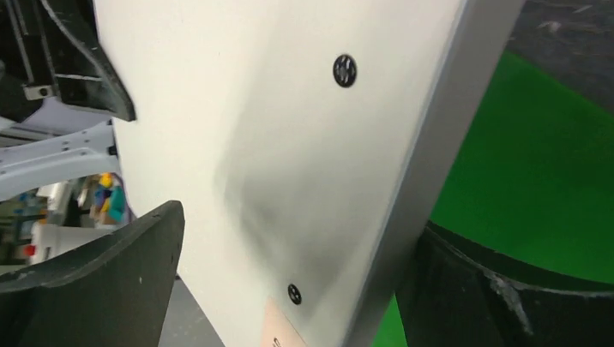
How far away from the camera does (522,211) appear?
0.883ft

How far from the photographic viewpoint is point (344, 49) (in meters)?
0.089

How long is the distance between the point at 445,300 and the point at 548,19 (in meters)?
0.270

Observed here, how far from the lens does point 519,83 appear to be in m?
0.283

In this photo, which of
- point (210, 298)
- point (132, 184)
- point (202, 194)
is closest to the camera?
point (202, 194)

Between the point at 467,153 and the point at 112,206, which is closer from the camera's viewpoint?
the point at 467,153

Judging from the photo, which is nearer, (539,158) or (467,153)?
(539,158)

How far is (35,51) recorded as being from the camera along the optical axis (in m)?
0.251

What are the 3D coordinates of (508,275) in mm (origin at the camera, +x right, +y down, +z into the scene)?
(41, 21, 78)

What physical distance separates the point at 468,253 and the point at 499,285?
2.3 cm

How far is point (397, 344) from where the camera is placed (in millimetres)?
315

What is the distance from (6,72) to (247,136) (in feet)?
1.022

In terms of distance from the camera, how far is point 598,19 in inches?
10.01

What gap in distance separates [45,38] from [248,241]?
0.212 m

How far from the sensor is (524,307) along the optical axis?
6.4 cm

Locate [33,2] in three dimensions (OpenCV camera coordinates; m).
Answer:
(-0.182, -0.114, 0.232)

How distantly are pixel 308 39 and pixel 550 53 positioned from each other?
0.250 metres

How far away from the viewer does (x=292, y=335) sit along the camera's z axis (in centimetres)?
14.7

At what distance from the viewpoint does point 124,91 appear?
0.762 ft

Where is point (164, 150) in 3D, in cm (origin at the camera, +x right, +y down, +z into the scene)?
(-8.3, -1.4, 21.1)

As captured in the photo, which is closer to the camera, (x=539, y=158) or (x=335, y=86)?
(x=335, y=86)

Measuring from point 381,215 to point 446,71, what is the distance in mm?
38

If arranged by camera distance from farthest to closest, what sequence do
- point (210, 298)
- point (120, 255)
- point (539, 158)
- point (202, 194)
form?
1. point (539, 158)
2. point (210, 298)
3. point (202, 194)
4. point (120, 255)
